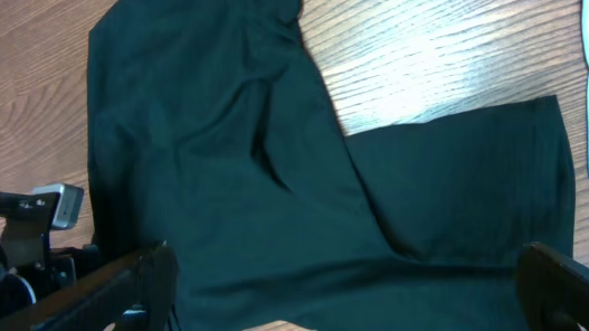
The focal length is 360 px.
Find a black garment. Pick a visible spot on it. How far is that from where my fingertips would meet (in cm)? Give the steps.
Where the fingertips would meet: pixel (344, 261), depth ≈ 9.5 cm
Black garment: pixel (334, 232), depth ≈ 38.0 cm
Ahead = object depth - fingertip depth = 38.0 - 9.5 = 28.5 cm
Right of the fingertips ≈ -1.1 cm
Down from the fingertips ≈ 7.4 cm
Total distance = √(ahead² + right² + down²) = √(28.5² + (-1.1)² + 7.4²) = 29.5 cm
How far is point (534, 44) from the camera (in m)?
0.330
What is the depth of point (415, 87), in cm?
35.8
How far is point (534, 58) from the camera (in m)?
0.330
